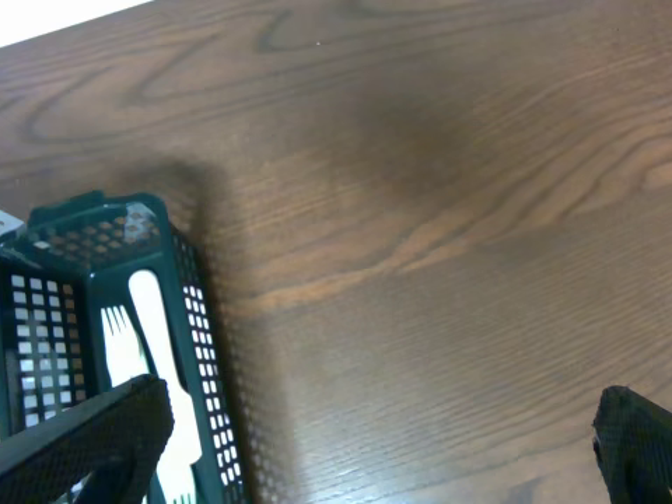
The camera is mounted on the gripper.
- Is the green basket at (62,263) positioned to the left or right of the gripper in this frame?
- Left.
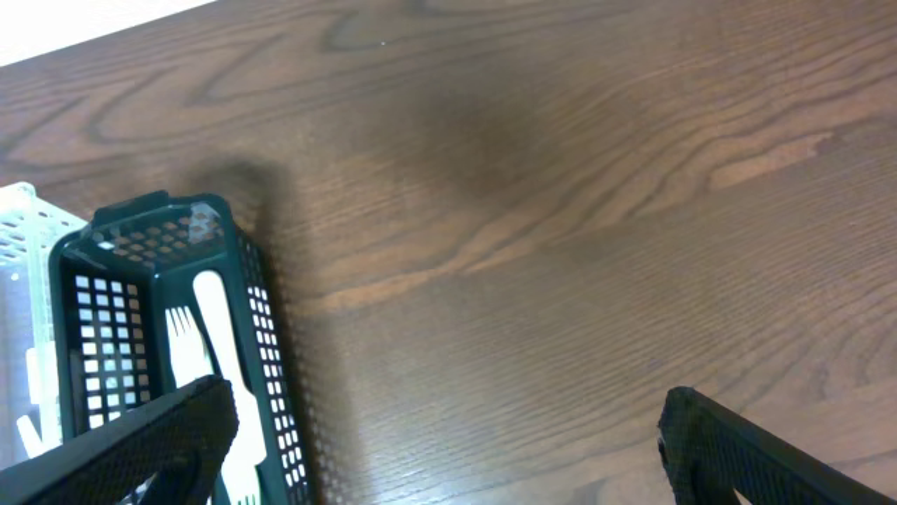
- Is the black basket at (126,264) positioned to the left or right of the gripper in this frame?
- Left.
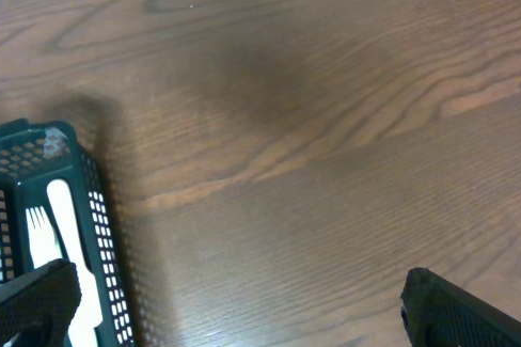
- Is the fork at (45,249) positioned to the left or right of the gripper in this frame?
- Left.
